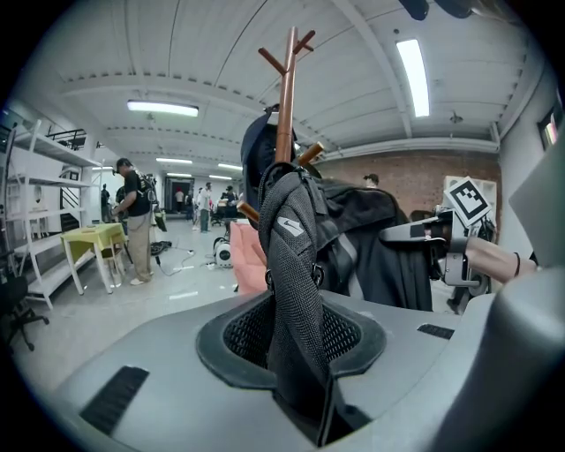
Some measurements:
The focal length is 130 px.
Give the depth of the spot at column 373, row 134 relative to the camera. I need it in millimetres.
Depth: 2404 millimetres.

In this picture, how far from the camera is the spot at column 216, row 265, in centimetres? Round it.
The depth is 219 centimetres.

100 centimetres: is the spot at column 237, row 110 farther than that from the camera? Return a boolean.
true

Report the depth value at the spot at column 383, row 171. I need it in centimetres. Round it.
Approximately 256 centimetres.

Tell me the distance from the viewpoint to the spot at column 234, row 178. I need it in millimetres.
Looks like 5137 millimetres.

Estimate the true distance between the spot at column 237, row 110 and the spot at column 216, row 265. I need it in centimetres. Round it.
That's roughly 286 centimetres.

